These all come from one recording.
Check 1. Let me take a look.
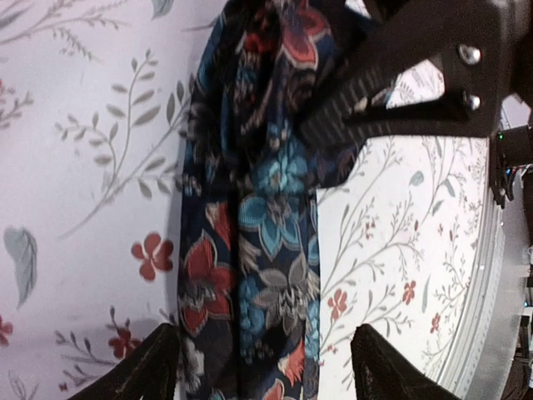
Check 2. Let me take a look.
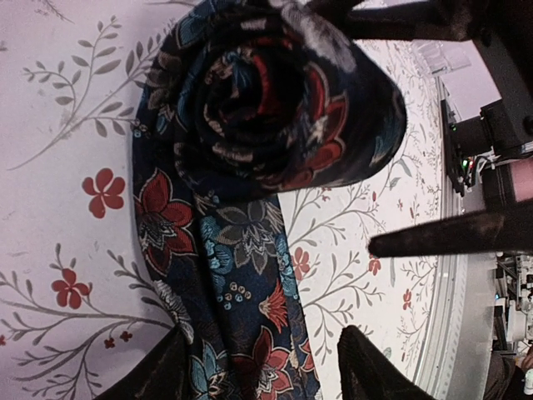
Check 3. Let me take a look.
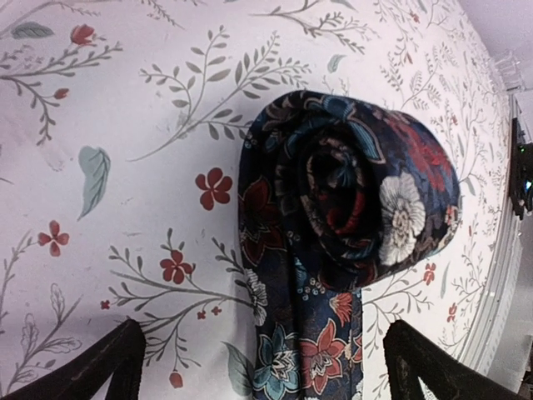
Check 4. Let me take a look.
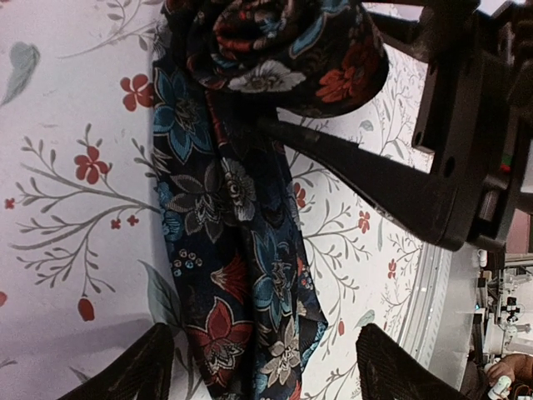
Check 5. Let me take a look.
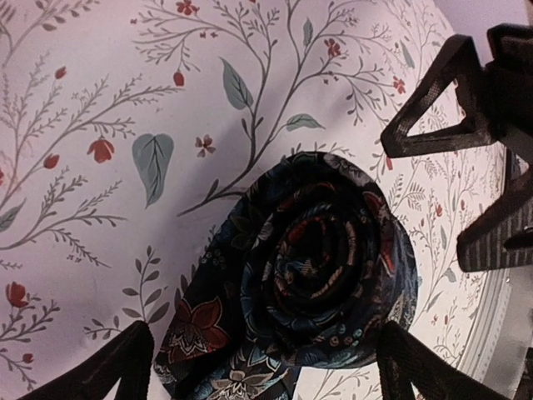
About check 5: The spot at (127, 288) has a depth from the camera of 11.1 centimetres.
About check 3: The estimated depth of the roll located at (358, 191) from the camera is 7.6 centimetres.
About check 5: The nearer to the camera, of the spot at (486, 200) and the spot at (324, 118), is the spot at (324, 118).
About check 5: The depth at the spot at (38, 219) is 9.6 centimetres.
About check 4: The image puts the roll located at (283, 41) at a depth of 8.2 centimetres.
